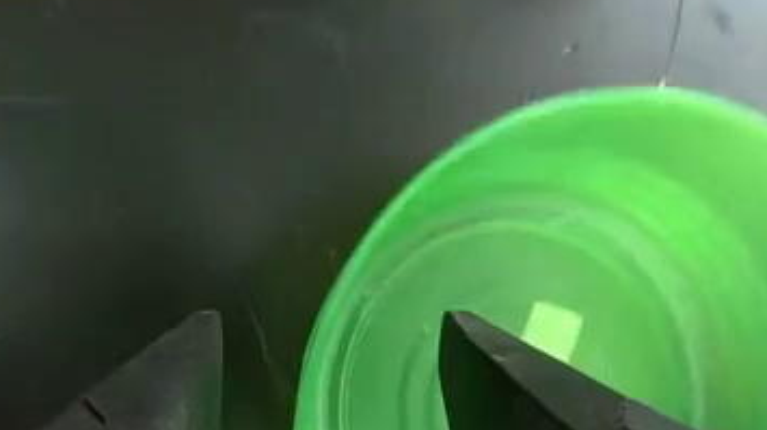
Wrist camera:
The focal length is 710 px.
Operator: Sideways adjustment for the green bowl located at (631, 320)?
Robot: right by 7 cm
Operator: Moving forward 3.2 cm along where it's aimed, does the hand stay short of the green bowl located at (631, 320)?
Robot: yes
